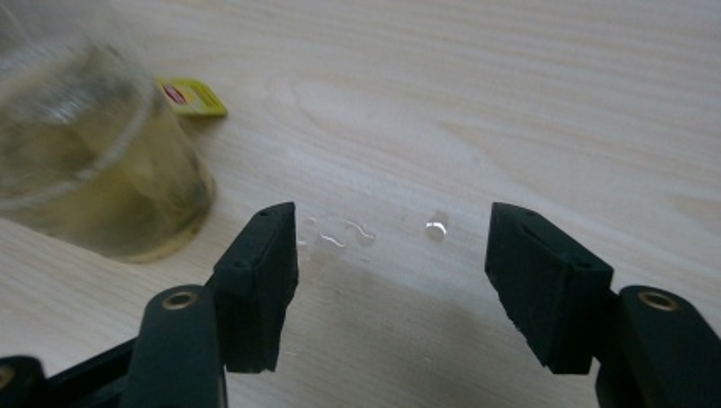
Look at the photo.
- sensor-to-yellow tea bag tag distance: 15.5 centimetres
